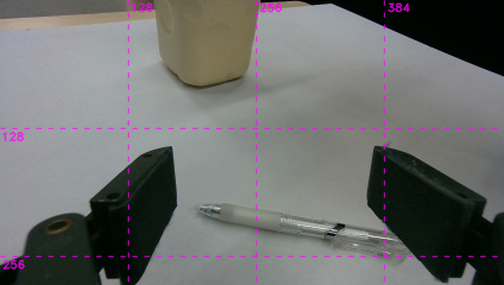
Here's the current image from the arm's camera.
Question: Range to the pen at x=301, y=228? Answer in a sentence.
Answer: The pen at x=301, y=228 has a depth from the camera of 16.4 cm.

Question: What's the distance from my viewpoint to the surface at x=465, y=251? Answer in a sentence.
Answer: The surface at x=465, y=251 has a depth from the camera of 6.7 cm.

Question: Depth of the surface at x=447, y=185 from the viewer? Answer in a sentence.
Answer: The camera is separated from the surface at x=447, y=185 by 7.0 cm.

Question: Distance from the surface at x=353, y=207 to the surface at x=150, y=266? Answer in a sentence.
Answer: The straight-line distance between the surface at x=150, y=266 and the surface at x=353, y=207 is 14.3 cm.

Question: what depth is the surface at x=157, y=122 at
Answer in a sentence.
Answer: The depth of the surface at x=157, y=122 is 22.6 cm.

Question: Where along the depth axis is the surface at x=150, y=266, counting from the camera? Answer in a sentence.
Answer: In camera coordinates, the surface at x=150, y=266 has a depth of 14.1 cm.

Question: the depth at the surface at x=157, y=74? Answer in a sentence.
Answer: From the look of it, the surface at x=157, y=74 is 28.4 cm from the camera.

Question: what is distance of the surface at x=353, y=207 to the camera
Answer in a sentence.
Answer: Relative to the camera, the surface at x=353, y=207 sits at a depth of 19.2 cm.

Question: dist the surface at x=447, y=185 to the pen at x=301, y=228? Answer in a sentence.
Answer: The segment joining the surface at x=447, y=185 and the pen at x=301, y=228 has a length of 10.6 cm.

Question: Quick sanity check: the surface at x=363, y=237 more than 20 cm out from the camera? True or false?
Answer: false

